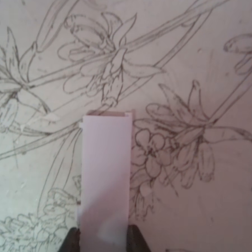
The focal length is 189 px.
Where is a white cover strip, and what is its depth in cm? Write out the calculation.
Location: (105, 169)
Edge pixels: (79, 206), (128, 207)
Apparent size = √((128 − 79)² + (207 − 206)²) = 49 px
Real size ≈ 2.5 cm
Depth = focal length × real size / apparent size = 189 × 2.5 / 49 = 9.6 cm
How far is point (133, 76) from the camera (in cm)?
9.2
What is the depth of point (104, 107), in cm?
9.5
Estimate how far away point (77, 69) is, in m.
0.10
